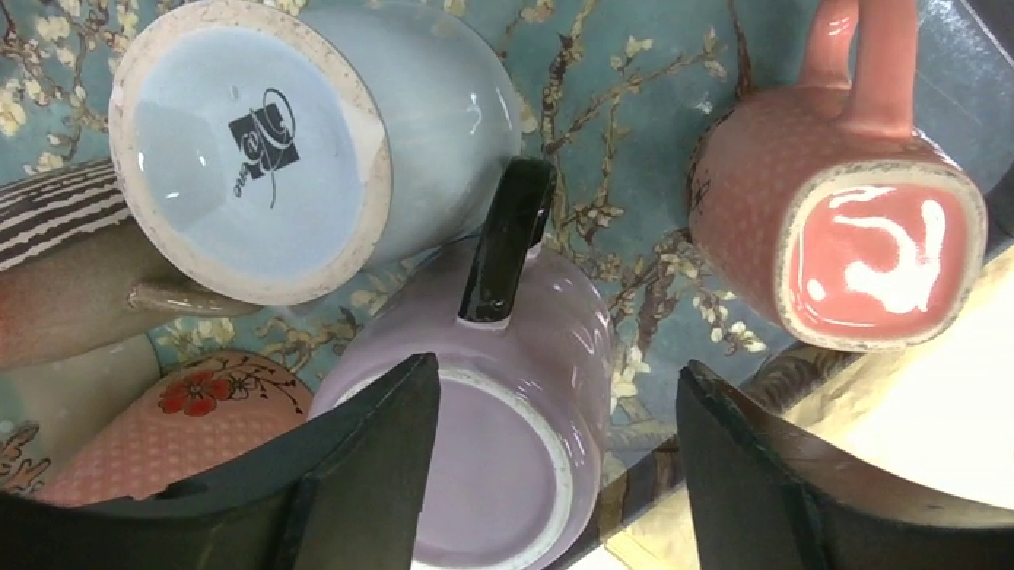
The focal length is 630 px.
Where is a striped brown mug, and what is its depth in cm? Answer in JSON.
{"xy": [48, 280], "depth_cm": 18.4}
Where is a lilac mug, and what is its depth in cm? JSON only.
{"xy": [501, 308], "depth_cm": 16.4}
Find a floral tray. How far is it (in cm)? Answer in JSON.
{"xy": [607, 31], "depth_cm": 20.6}
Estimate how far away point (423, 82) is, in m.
0.15
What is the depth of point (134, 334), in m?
0.22
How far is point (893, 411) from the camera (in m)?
0.22
